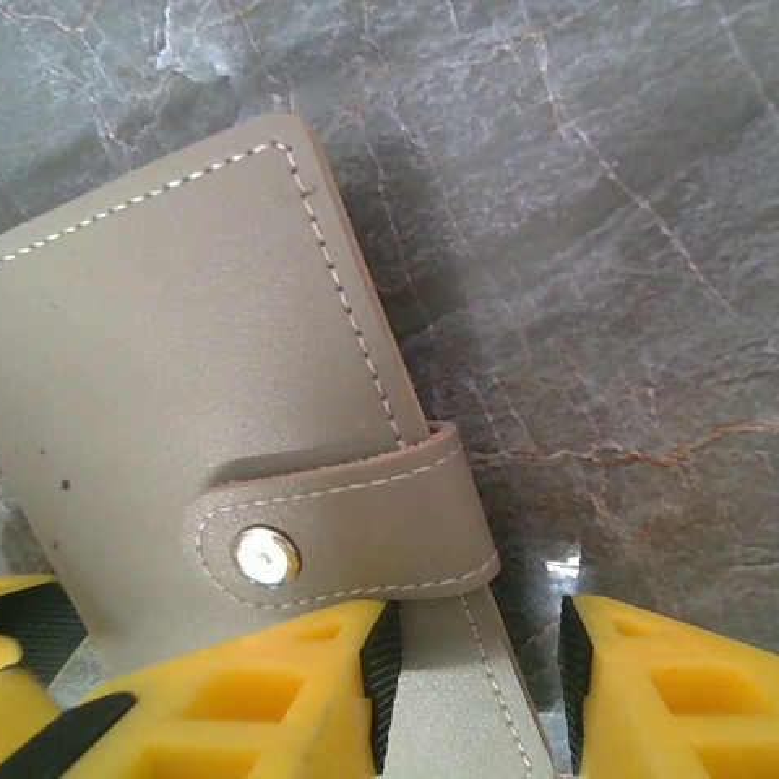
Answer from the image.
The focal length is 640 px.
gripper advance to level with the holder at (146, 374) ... 1.1 cm
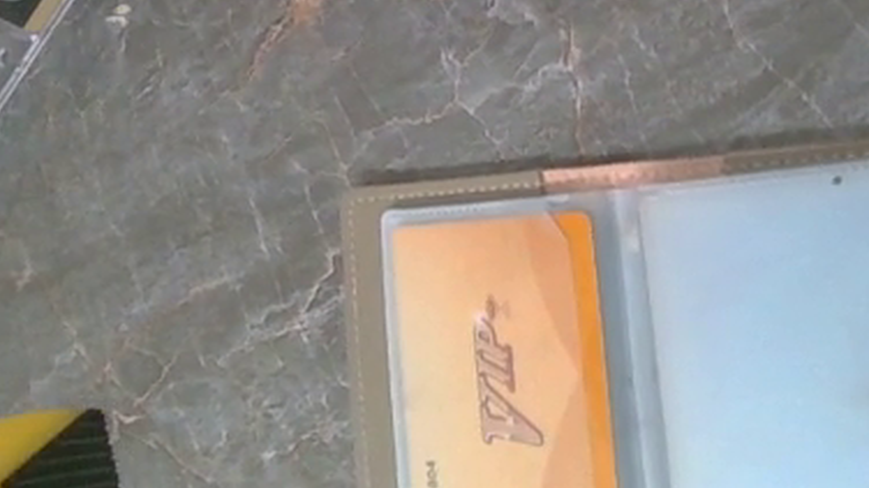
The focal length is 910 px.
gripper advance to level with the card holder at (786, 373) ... 6.7 cm
